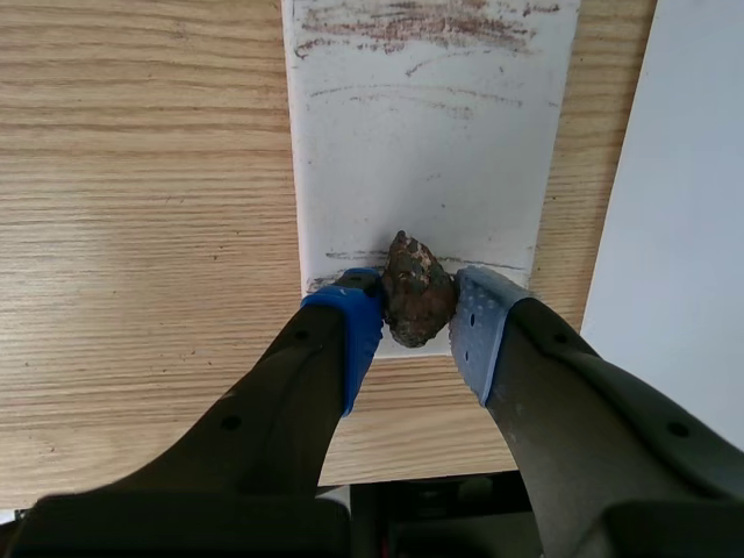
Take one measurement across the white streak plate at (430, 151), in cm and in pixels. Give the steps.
Physical span ~ 5.8 cm
Opposite edges: (293, 145), (552, 145)
Span in pixels = 552 - 293 = 259 px
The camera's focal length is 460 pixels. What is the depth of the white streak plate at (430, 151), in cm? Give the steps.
Distance from the camera = focal length * physical span / span in pixels = 460 * 5.8 / 259 = 10.3 cm
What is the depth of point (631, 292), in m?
0.139
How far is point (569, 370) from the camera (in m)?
0.091
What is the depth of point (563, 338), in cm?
10.2
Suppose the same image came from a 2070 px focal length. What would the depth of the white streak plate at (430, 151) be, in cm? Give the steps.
Distance from the camera = focal length * physical span / span in pixels = 2070 * 5.8 / 259 = 46.4 cm
